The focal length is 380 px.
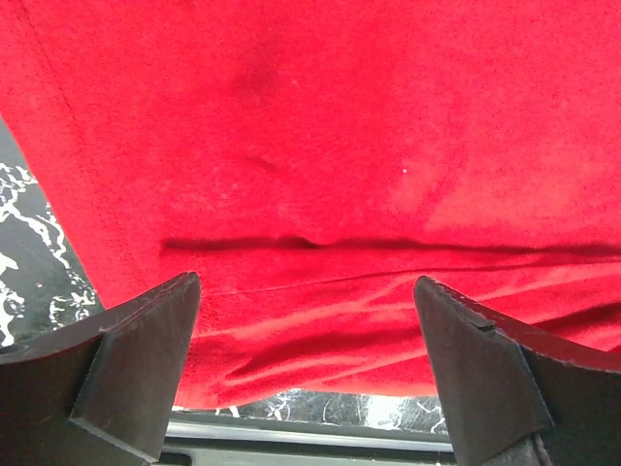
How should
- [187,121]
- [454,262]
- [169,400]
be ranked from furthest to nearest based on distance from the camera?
[454,262]
[187,121]
[169,400]

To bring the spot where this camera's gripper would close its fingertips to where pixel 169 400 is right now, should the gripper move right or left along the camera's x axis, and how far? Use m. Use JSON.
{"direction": "left", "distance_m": 0.043}

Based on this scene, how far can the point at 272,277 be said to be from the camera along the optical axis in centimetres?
20.3

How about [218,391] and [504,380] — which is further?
[218,391]

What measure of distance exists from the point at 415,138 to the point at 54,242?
0.204 m

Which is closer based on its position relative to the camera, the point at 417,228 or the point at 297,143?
the point at 297,143

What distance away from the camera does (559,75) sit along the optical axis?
17.6 centimetres

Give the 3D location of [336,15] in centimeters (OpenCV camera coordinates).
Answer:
(1.0, -9.5, 16.1)

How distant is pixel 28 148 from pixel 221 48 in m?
0.107

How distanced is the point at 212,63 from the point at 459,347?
151 millimetres

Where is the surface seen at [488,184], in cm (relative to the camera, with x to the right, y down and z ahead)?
(9.4, -2.8, 20.1)

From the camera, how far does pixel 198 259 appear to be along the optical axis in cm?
20.4

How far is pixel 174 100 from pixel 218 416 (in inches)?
9.23

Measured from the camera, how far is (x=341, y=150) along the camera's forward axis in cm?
19.2

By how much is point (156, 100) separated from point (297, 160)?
71 millimetres

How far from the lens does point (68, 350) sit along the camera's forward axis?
0.072 meters

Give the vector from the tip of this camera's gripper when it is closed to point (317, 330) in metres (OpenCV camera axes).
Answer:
(0.006, 0.040, 0.088)

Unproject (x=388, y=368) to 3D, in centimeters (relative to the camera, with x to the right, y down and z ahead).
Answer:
(4.9, 8.5, 24.3)

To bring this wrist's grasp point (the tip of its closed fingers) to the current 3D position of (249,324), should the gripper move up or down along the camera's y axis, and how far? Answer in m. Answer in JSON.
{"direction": "down", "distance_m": 0.028}

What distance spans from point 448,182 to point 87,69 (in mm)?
181

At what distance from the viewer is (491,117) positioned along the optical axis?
184 mm

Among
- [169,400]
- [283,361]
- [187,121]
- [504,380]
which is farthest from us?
[283,361]

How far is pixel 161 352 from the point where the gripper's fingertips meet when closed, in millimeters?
59

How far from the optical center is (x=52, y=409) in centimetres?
6.5

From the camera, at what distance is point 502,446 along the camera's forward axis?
0.084 meters

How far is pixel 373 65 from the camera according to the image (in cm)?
17.2
